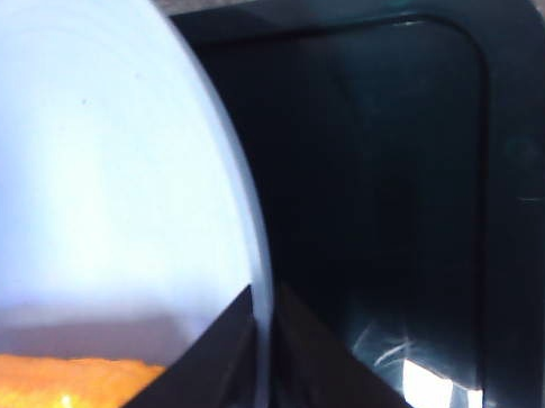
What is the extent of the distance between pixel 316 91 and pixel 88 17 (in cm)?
6.6

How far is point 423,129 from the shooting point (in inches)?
4.77

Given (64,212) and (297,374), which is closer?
(297,374)

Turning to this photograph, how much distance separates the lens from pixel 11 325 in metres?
0.189

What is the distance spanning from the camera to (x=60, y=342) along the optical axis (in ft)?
0.569

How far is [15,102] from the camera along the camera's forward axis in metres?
0.170

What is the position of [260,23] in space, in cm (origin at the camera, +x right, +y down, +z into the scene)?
(-0.3, -5.0, 13.7)

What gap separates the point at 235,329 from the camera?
0.317 ft

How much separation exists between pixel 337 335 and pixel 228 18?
93 millimetres

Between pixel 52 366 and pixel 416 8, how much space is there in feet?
0.438

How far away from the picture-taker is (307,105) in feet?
0.445

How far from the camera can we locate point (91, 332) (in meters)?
0.166

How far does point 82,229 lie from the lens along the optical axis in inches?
6.64

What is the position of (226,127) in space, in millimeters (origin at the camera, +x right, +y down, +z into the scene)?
(-10, -17, 110)

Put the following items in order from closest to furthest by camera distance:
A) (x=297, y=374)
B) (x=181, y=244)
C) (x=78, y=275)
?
(x=297, y=374) < (x=181, y=244) < (x=78, y=275)

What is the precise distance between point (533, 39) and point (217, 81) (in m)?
0.084

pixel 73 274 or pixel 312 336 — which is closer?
pixel 312 336

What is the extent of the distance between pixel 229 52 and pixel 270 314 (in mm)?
79

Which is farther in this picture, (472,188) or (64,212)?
(64,212)

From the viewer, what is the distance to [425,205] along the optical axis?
12.3cm

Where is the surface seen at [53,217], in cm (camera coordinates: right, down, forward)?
(-7.6, 0.5, 17.6)

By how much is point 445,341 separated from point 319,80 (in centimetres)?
7.2

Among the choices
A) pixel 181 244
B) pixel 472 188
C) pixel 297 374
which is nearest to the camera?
pixel 297 374
